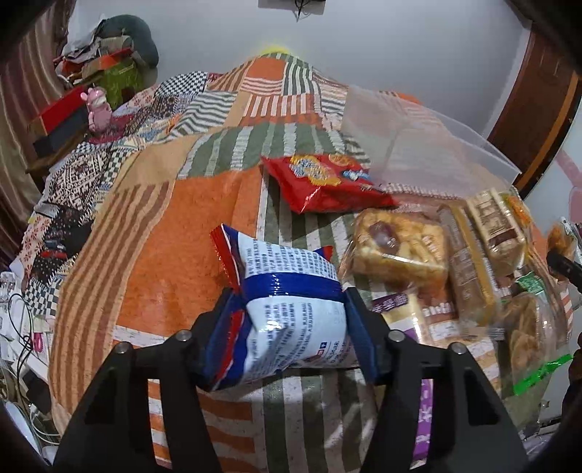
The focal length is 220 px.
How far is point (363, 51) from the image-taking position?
110.6 cm

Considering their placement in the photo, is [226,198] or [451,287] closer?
[451,287]

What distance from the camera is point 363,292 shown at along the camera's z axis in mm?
162

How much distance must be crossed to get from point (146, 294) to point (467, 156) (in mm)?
342

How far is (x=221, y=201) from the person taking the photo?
0.719ft

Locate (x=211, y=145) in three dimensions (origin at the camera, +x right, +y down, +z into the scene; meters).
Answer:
(-0.114, -0.126, 0.280)

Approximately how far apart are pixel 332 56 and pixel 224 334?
1.69m

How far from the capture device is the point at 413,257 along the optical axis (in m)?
0.14

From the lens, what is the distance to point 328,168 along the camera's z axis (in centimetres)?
22.1

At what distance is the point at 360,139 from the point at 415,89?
5.695 ft

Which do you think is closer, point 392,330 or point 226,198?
point 392,330

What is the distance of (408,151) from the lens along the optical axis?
18.4 centimetres

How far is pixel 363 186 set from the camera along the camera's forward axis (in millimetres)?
203

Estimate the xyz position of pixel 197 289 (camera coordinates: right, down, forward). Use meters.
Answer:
(-0.072, 0.040, 0.155)

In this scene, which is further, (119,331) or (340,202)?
(340,202)

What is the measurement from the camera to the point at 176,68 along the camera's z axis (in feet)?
3.56

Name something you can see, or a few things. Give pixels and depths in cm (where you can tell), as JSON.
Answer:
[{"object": "blue-and-white packet", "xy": [287, 309], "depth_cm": 9.2}, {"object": "pink toy", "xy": [96, 110]}]

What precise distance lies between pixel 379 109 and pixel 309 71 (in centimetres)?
65.7
